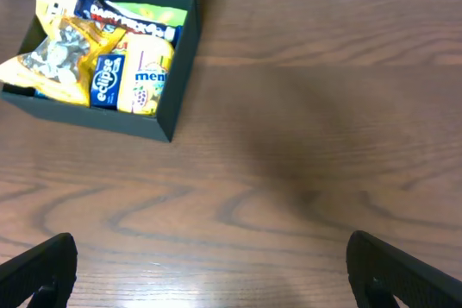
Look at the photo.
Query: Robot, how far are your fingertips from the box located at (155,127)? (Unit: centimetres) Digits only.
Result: 24
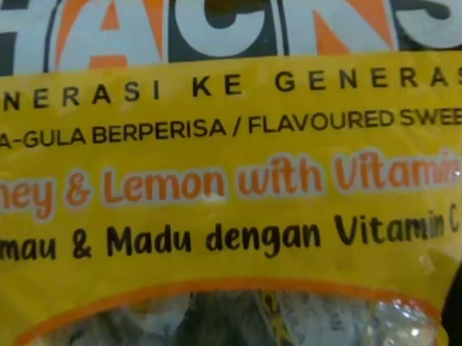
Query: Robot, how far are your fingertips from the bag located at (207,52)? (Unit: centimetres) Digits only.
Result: 5
